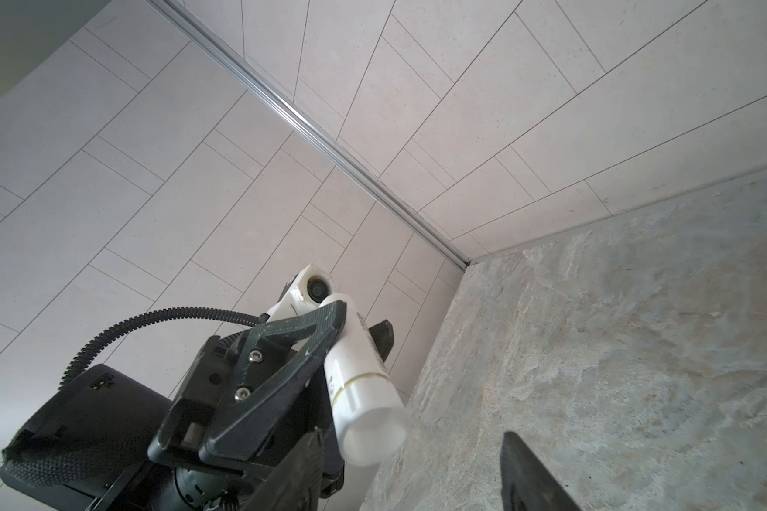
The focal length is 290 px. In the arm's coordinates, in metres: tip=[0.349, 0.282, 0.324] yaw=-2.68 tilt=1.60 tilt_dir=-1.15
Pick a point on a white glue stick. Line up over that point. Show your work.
White glue stick: pixel (368, 407)
Going straight down, the gripper lands: below the image
Gap right in the image ≈ 0.000 m
Gap up in the image ≈ 0.008 m
Image right, in the arm's axes = (cos(yaw), sin(yaw)) = (cos(-2.68), sin(-2.68)) = (-0.895, -0.445)
Image up, in the arm's axes = (-sin(yaw), cos(yaw)) = (0.445, -0.895)
Move = gap right × image right + gap up × image up = 0.000 × (-0.895, -0.445) + 0.008 × (0.445, -0.895) = (0.004, -0.007) m
New position = tip + move = (0.349, 0.282) + (0.004, -0.007) = (0.353, 0.275) m
Length of the move = √(0.004² + (-0.007)²) = 0.008 m
Already lined up (within 0.02 m)? 0.008 < 0.02, so yes
